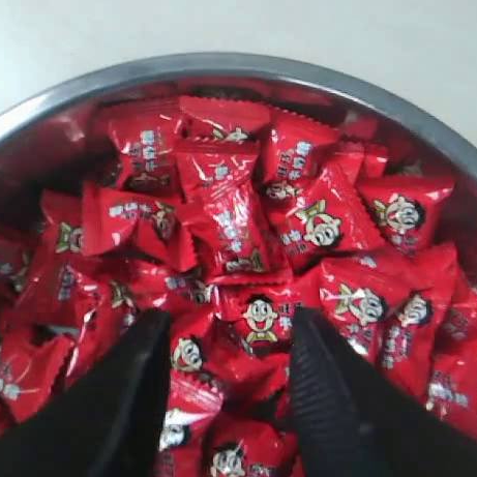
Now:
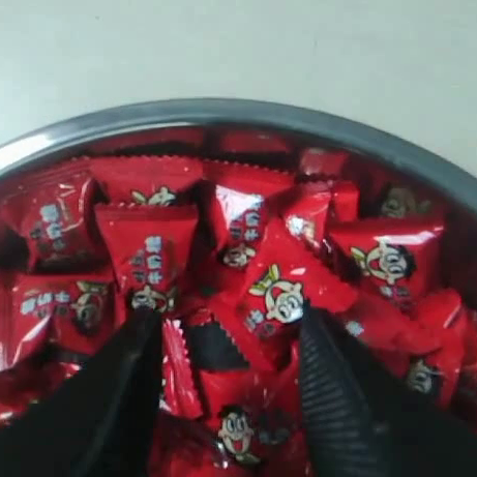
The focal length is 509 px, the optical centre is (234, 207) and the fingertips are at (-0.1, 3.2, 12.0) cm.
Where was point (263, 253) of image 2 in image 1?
[315, 189]
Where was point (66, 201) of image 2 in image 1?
[163, 129]
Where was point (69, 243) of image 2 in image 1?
[158, 166]
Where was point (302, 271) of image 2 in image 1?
[344, 209]
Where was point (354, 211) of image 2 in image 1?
[380, 170]
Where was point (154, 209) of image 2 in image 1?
[224, 144]
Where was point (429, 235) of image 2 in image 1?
[440, 196]
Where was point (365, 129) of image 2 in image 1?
[400, 102]
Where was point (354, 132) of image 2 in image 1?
[392, 105]
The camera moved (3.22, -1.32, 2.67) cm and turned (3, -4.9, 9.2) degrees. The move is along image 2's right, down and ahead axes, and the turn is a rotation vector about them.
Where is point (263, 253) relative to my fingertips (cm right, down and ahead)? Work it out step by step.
In image 1: (315, 189)
Lens distortion: small
Corrected for the turn = (315, 189) rotated by (-3, 4.9, -9.2) degrees = (358, 199)
Disparity in x = 358 - 263 = 95 px
Pixels from centre = 358 - 234 = 124 px
Depth = (focal length × move right - pixels from centre × move ahead) / disparity = (509 × 3.22 - 124 × 2.67) / 95 = (1638.98 - 331.08) / 95 = 1307.9 / 95 = 13.8 cm
Right of the camera = (x - centre x) × depth / focal length = (263 - 234) × 13.8 / 509 = 0.8 cm
Down from the camera = (y - centre y) × depth / focal length = (253 - 207) × 13.8 / 509 = 1.2 cm
From the fingertips = (right, down, depth) - fingertips = (0.8, 1.2, 13.8) - (-0.1, 3.2, 12.0) = (0.9, -2.0, 1.8) cm
Would the fingertips close on that exact spot? no
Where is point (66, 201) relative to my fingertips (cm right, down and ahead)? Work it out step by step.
In image 1: (163, 129)
Lens distortion: small
Corrected for the turn = (163, 129) rotated by (-3, 4.9, -9.2) degrees = (198, 165)
Disparity in x = 198 - 66 = 132 px
Pixels from centre = 198 - 234 = -36 px
Depth = (focal length × move right - pixels from centre × move ahead) / disparity = (509 × 3.22 - (-36) × 2.67) / 132 = (1638.98 - (-96.12)) / 132 = 1735.1 / 132 = 13.1 cm
Right of the camera = (x - centre x) × depth / focal length = (66 - 234) × 13.1 / 509 = -4.3 cm
Down from the camera = (y - centre y) × depth / focal length = (201 - 207) × 13.1 / 509 = -0.2 cm
From the fingertips = (right, down, depth) - fingertips = (-4.3, -0.2, 13.1) - (-0.1, 3.2, 12.0) = (-4.2, -3.4, 1.1) cm
Would the fingertips close on that exact spot? no
